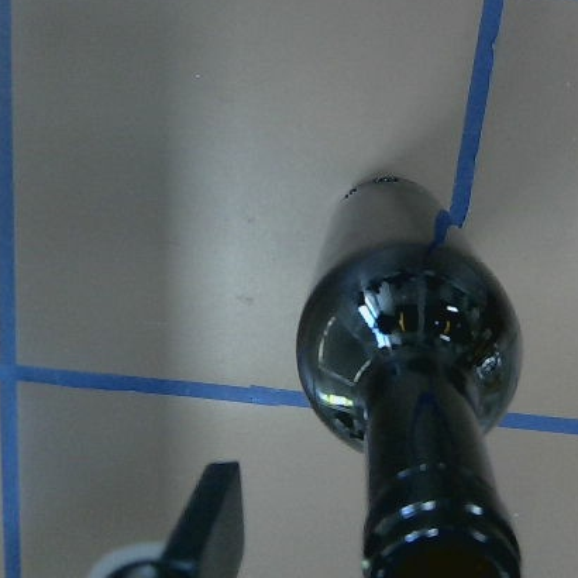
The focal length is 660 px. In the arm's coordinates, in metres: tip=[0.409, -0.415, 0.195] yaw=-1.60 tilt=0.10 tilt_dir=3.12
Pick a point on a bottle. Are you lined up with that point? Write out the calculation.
Bottle: at (410, 326)
Going straight down, the gripper lands at: (385, 266)
Offset right in the image ≈ 0.002 m
Offset up in the image ≈ 0.028 m, ignoring height (the point only appears below the landing spot because of the viewpoint)
Image right, in the arm's axes = (cos(yaw), sin(yaw)) = (cos(-1.60), sin(-1.60)) = (-0.029, -1.000)
Image up, in the arm's axes = (-sin(yaw), cos(yaw)) = (1.000, -0.029)
Move = offset right × image right + offset up × image up = 0.002 × (-0.029, -1.000) + 0.028 × (1.000, -0.029) = (0.028, -0.003) m
Goal = tip + move = (0.409, -0.415) + (0.028, -0.003) = (0.437, -0.418) m
Distance to move = √(0.028² + (-0.003)²) = 0.028 m
Lined up (within 0.02 m)? 0.028 ≥ 0.02, so no
